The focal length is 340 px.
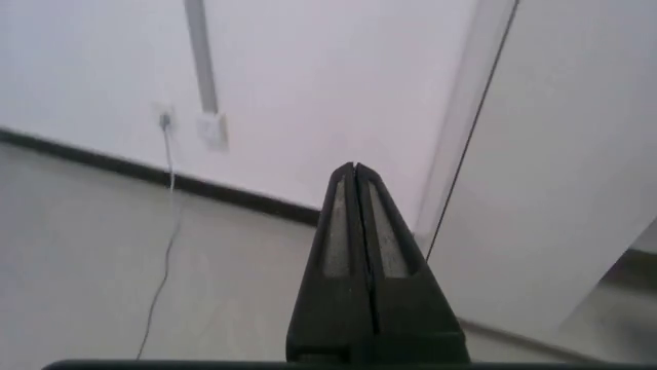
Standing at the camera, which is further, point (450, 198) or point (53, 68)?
point (53, 68)

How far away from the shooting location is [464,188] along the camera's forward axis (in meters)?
0.447

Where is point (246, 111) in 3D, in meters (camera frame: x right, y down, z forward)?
(-0.187, -0.182, 0.793)

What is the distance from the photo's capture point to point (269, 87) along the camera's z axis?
0.742 meters

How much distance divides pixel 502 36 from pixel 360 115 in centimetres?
39.7

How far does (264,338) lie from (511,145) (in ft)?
1.980

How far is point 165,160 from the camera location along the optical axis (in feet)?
3.182

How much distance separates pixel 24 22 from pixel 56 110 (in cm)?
24.4

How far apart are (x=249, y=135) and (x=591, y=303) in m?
0.812

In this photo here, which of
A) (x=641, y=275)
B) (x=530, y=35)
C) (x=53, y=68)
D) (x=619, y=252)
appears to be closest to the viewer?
(x=530, y=35)

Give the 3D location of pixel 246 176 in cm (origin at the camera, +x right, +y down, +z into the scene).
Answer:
(-21.5, -3.2, 91.1)

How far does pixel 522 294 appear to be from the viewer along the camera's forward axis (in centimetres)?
53.9

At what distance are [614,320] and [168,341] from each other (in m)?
0.884

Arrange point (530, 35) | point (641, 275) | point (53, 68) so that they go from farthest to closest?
point (53, 68)
point (641, 275)
point (530, 35)

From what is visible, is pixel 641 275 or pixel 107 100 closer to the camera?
pixel 641 275

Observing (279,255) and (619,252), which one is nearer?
(619,252)

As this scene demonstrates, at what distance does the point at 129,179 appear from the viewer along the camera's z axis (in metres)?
1.036

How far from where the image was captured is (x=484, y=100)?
372 millimetres

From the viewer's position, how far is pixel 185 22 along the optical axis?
27.97 inches

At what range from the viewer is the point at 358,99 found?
695 millimetres

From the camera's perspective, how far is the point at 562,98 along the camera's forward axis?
351 millimetres

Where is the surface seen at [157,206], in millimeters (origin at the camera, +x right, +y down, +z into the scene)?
(-486, 52, 964)

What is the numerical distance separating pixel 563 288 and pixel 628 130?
0.270 meters
